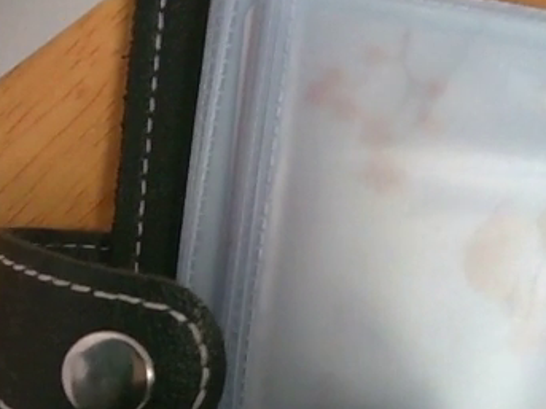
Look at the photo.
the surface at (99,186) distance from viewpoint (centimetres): 9.3
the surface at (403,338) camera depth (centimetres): 8.8
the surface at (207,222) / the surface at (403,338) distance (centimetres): 3.2
